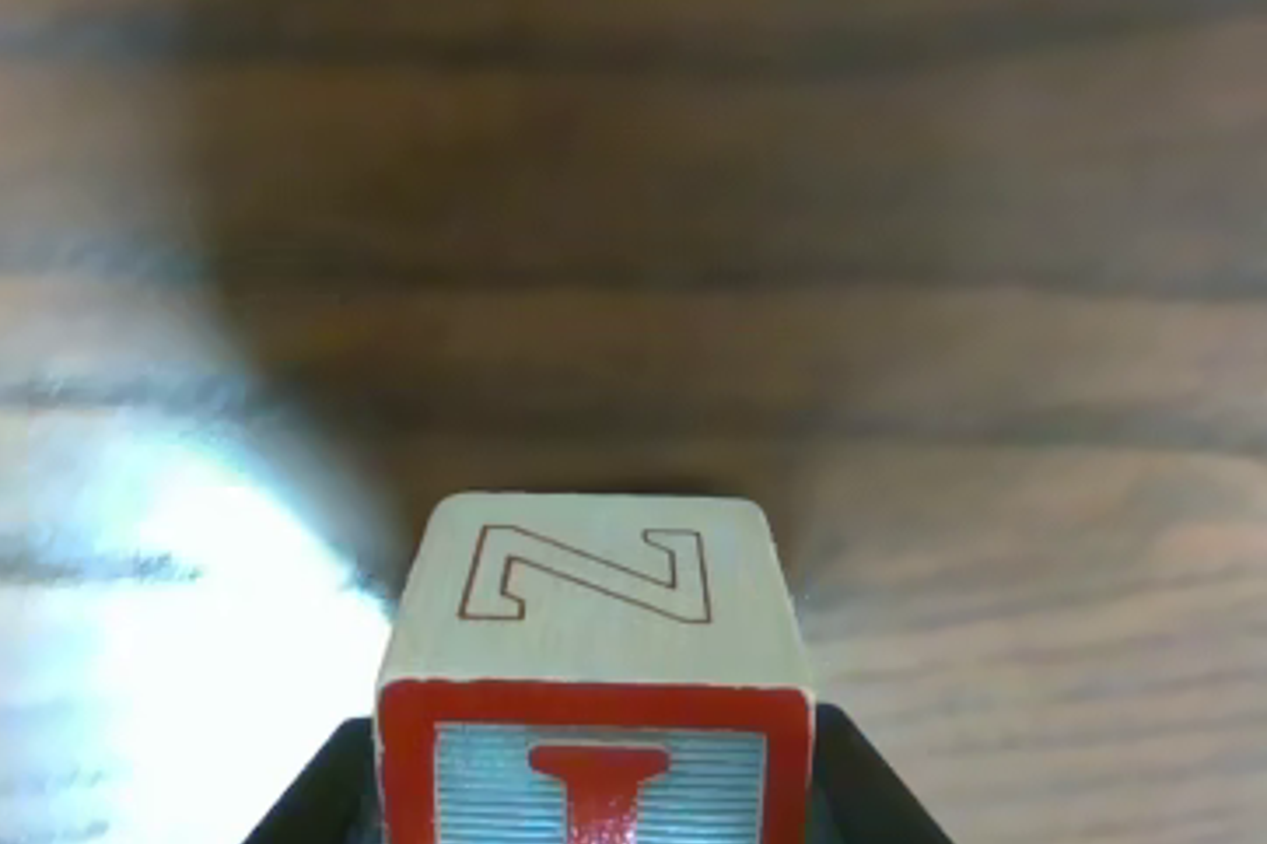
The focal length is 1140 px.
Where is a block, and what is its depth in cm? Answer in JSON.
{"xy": [593, 674], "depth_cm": 7.6}
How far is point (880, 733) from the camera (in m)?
0.117
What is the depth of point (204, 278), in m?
0.096
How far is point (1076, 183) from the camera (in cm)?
9.8
